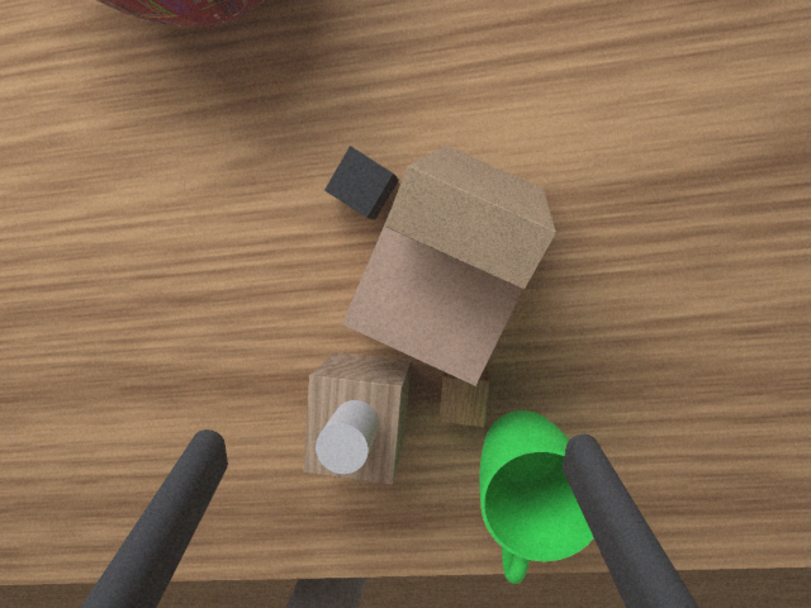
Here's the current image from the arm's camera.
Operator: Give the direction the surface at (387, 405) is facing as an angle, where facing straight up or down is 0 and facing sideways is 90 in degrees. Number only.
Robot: 0
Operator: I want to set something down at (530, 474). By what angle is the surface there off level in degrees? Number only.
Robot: 1
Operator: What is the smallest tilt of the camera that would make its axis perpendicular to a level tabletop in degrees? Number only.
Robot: 10
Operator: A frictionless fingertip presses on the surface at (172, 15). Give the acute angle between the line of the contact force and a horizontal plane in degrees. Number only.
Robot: 8
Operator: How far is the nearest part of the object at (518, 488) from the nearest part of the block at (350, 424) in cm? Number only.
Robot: 5.5
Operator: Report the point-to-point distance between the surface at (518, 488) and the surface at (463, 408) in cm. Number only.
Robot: 8.2
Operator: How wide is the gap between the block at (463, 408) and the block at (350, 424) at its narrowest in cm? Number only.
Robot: 2.5
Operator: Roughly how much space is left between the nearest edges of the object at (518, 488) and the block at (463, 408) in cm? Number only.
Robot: 0.7
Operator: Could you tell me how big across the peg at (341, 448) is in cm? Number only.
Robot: 3.0
